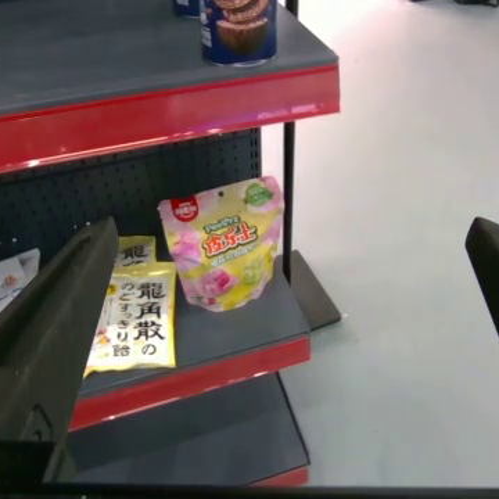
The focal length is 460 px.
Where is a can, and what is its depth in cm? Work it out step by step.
Position in the image: (239, 21)
Endpoints: (201, 33), (276, 33)
Apparent span = 276 − 201 = 75 px
Actual span ≈ 6.3 cm
Distance = focal length × actual span / apparent span = 460 × 6.3 / 75 = 38.6 cm
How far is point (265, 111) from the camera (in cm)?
39.6
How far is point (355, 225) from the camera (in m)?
1.73
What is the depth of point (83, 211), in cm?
80.2
